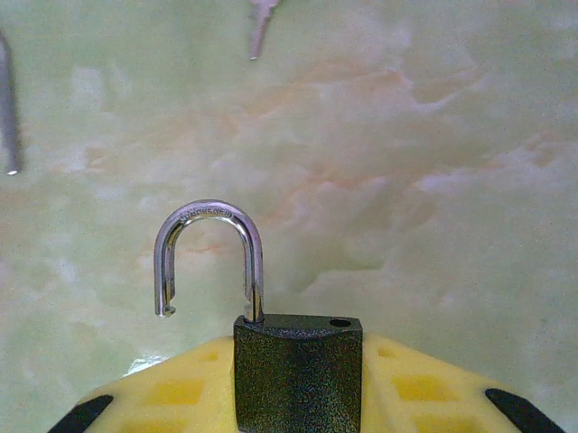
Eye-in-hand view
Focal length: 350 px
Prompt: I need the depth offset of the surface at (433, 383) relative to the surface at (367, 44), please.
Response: Looks like -4.5 cm.

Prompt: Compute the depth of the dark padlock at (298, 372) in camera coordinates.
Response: 7.8 cm.

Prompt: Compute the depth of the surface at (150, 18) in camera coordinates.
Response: Roughly 12.1 cm.

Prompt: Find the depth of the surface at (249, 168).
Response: Somewhere near 11.6 cm.

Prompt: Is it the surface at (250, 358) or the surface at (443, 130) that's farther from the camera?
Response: It would be the surface at (443, 130).

